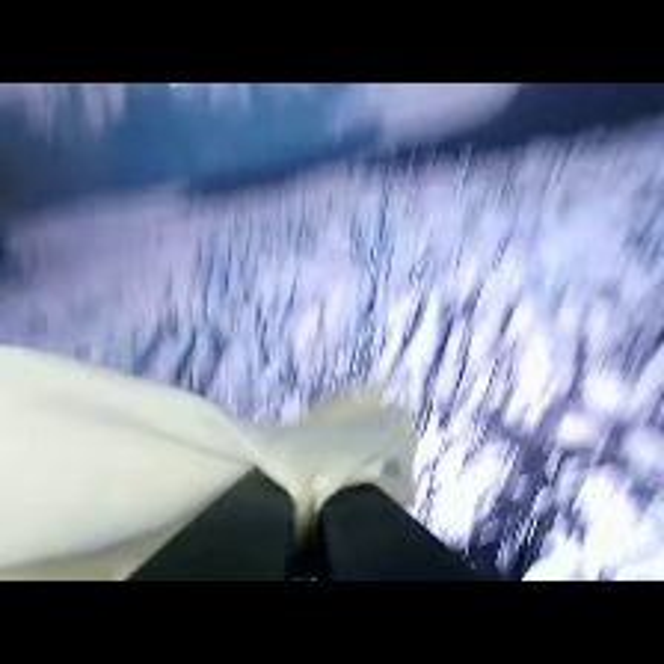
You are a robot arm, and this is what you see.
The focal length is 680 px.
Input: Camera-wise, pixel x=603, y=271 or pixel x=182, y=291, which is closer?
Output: Pixel x=603, y=271
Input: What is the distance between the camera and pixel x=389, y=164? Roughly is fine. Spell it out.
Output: Fifty-nine centimetres
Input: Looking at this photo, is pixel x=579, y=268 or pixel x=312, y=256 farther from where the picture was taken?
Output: Pixel x=312, y=256
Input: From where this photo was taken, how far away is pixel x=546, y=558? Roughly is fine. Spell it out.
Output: Forty-eight centimetres
